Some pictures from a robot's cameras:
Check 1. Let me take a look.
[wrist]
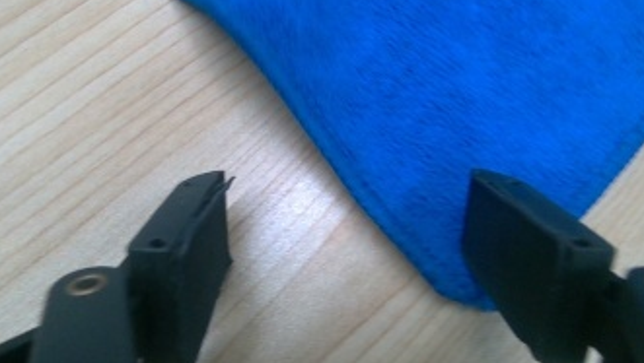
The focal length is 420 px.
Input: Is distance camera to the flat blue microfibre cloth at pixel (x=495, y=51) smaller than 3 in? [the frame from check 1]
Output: no
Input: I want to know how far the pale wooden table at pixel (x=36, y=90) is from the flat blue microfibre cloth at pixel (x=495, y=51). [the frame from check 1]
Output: 5.3 in
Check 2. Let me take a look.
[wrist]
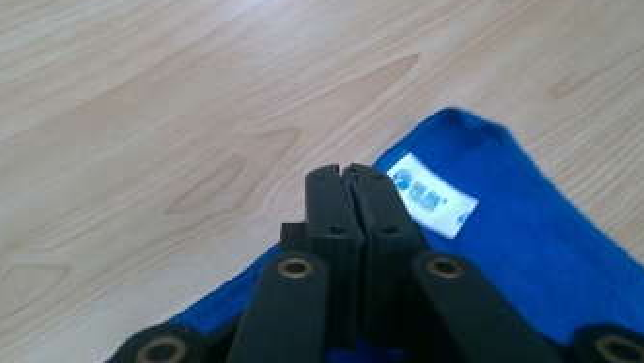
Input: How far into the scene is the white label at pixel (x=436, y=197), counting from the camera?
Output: 6.5 in
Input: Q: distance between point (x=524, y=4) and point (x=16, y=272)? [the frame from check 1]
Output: 6.3 in
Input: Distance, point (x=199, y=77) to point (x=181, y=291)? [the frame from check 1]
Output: 3.2 in
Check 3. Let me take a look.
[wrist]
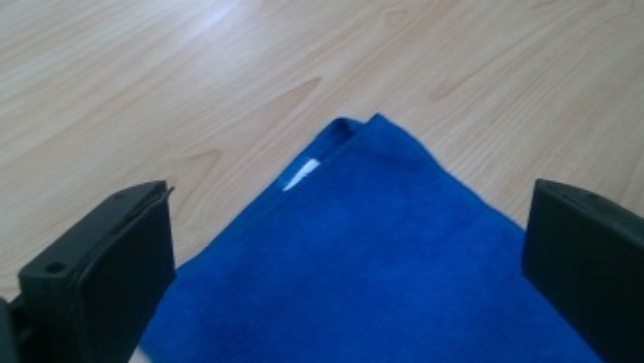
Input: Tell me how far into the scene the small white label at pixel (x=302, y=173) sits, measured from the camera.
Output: 7.8 in
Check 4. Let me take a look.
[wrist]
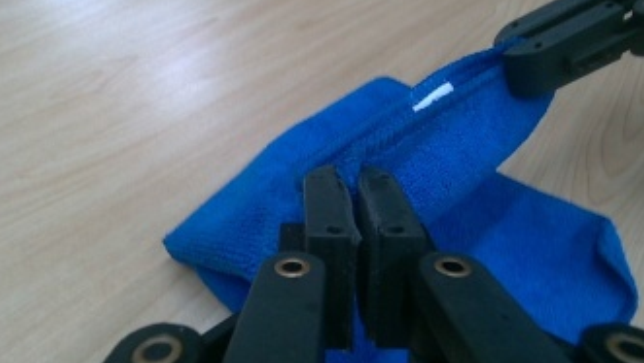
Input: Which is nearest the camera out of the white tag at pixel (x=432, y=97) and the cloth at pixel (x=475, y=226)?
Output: the white tag
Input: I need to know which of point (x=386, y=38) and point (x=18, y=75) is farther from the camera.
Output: point (x=386, y=38)
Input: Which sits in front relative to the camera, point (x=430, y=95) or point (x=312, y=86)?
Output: point (x=430, y=95)
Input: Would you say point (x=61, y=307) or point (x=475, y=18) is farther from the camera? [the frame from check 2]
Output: point (x=475, y=18)
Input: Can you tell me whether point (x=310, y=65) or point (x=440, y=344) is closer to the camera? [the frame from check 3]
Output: point (x=440, y=344)
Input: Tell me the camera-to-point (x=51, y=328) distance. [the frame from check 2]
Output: 5.3 in
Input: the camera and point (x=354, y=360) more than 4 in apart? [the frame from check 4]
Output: yes
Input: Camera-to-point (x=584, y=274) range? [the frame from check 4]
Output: 7.7 in
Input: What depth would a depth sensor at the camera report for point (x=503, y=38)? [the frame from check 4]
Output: 6.8 in
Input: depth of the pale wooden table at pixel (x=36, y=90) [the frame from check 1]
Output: 4.8 in
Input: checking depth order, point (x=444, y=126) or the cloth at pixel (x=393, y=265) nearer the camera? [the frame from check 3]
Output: the cloth at pixel (x=393, y=265)
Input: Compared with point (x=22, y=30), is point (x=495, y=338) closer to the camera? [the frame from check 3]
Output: yes
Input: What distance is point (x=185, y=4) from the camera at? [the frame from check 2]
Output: 7.9 in
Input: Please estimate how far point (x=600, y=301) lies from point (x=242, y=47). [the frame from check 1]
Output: 4.3 in
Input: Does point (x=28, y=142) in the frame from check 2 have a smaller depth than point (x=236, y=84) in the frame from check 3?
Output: yes
